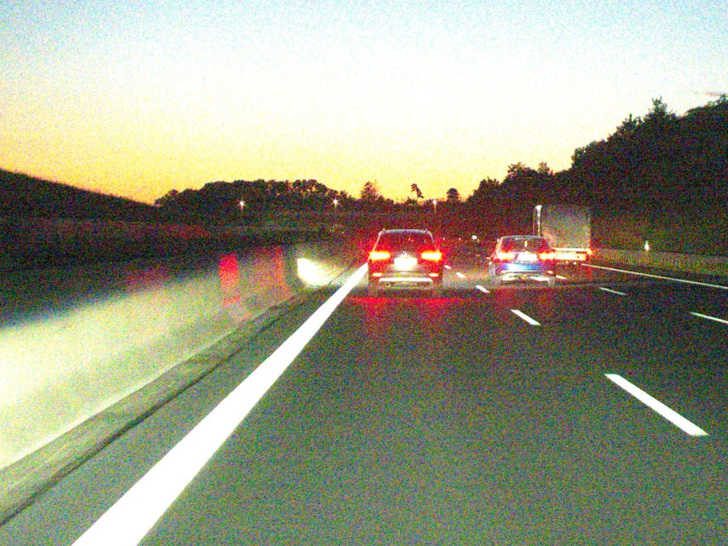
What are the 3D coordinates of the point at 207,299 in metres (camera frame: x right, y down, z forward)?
(-2.02, 0.34, 25.68)

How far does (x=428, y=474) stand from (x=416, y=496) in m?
1.24

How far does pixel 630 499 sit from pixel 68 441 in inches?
185

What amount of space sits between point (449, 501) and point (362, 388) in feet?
25.1

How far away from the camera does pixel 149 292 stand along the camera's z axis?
20302 mm

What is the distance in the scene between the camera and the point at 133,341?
18969 millimetres

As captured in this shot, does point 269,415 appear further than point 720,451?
Yes

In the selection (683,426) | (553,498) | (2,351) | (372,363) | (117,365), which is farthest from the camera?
(372,363)

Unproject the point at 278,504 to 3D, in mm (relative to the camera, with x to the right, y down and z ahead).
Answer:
(-486, 1298, 11263)

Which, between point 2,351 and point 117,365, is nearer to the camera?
point 2,351

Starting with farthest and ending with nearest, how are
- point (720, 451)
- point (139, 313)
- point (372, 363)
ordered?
point (372, 363) > point (139, 313) > point (720, 451)

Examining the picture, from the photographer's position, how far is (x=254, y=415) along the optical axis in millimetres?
16379

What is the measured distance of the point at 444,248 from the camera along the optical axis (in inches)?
1751

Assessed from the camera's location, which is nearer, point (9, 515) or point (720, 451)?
point (9, 515)

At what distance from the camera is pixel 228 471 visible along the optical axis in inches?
492

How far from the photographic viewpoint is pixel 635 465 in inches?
524

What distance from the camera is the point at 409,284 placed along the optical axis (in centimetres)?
4472

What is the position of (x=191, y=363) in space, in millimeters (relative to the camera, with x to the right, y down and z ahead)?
(-1924, 1000, 22319)

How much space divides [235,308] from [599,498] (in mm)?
18208

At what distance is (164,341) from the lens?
20945 millimetres

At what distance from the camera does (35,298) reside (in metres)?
14.4

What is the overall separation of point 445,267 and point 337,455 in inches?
1225

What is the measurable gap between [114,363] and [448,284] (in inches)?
1076
